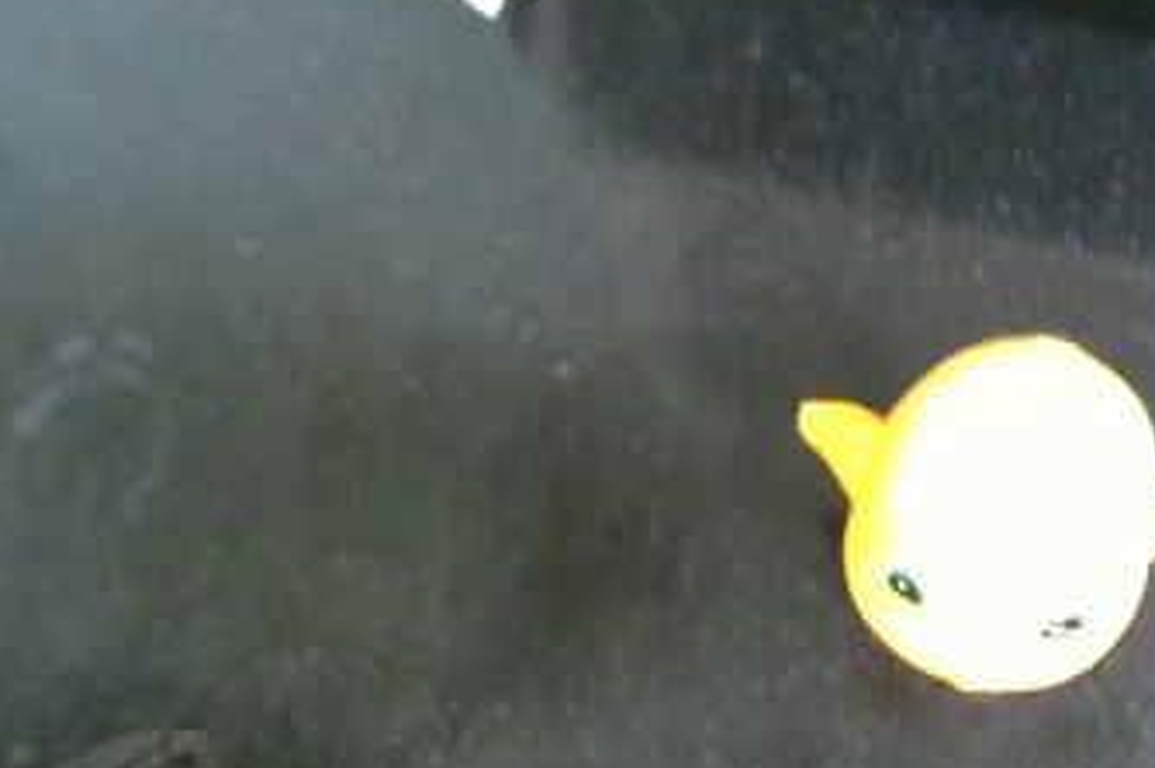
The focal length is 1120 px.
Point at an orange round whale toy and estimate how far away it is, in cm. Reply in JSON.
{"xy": [1004, 510], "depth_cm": 20.8}
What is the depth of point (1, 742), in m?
0.356
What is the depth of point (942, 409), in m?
0.216
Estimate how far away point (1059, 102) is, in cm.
37.4
